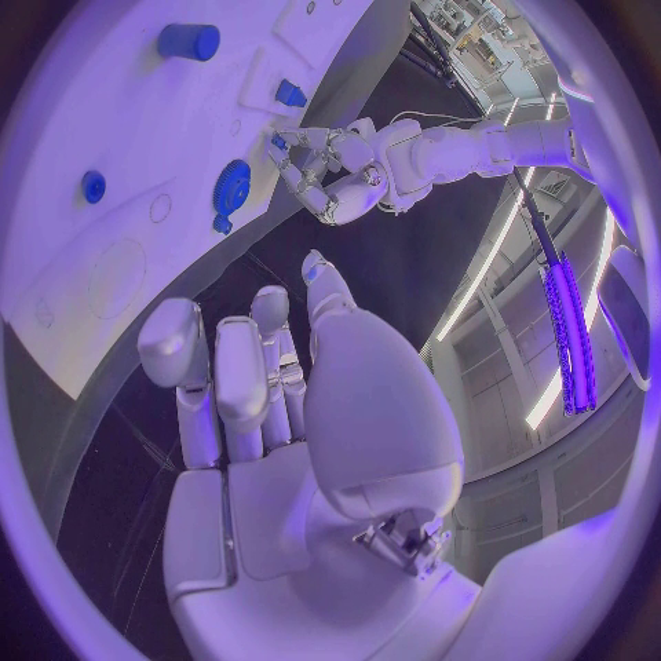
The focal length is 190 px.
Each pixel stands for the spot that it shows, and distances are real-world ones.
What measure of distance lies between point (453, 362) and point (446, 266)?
5.616 feet

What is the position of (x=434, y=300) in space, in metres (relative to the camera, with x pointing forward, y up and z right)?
(1.083, 0.150, 0.723)

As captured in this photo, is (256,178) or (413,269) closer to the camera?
(256,178)

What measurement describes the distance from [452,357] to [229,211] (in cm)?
275.5

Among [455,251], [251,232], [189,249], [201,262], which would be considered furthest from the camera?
[455,251]

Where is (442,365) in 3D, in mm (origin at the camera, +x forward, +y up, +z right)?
(1900, -340, 1392)

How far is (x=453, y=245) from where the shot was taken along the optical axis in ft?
2.894

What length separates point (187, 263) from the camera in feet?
0.648

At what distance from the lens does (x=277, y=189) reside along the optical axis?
0.339 metres

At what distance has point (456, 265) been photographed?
3.068 ft

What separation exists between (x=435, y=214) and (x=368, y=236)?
389 mm

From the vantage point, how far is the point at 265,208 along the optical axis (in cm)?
34.2

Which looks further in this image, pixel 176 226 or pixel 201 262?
pixel 201 262

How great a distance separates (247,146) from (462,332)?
3138 mm

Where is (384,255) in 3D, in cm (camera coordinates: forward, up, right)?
(96.2, 32.8, 33.7)

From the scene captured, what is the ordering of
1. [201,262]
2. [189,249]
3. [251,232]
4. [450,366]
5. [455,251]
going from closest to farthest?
[189,249] → [201,262] → [251,232] → [455,251] → [450,366]

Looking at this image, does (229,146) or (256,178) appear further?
(256,178)

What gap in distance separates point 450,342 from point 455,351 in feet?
0.434

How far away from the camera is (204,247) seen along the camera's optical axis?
0.706ft

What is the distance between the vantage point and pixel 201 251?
0.215m

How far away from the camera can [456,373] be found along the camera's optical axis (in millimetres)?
2058

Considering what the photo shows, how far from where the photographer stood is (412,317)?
1169 millimetres

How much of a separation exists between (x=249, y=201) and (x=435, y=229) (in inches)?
38.51
